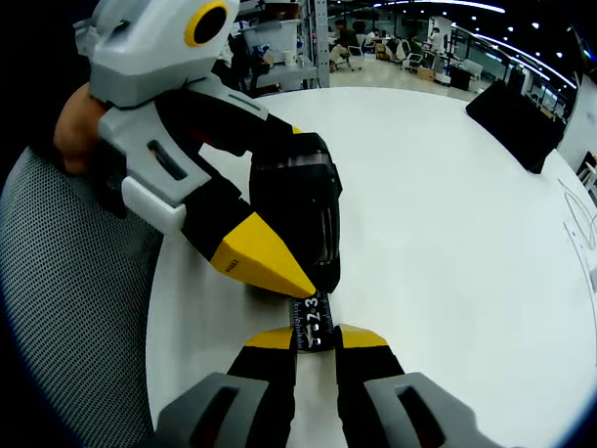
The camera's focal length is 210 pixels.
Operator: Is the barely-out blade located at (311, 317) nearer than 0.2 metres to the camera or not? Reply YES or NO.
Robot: YES
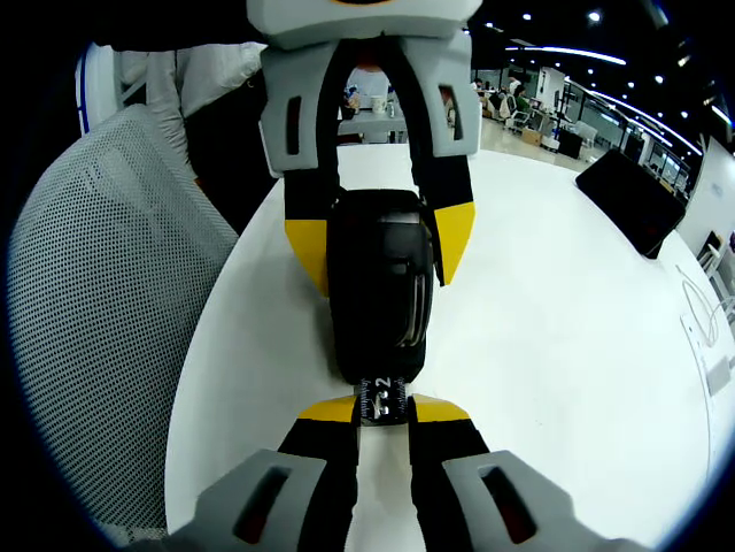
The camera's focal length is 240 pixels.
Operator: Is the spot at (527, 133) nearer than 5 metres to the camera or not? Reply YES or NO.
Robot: YES
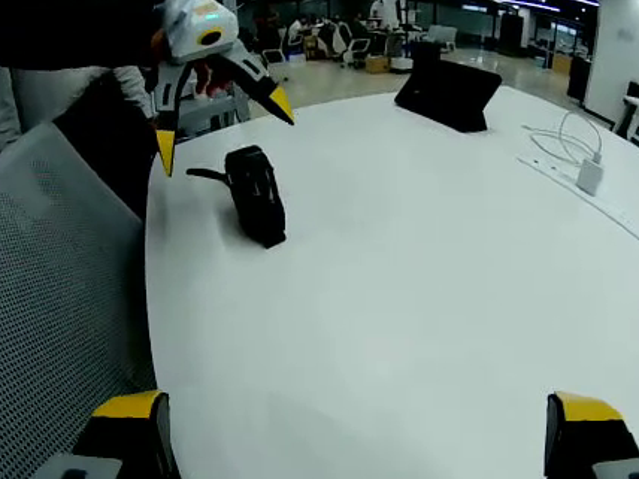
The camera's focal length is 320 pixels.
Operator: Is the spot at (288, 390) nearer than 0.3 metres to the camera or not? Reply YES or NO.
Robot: YES
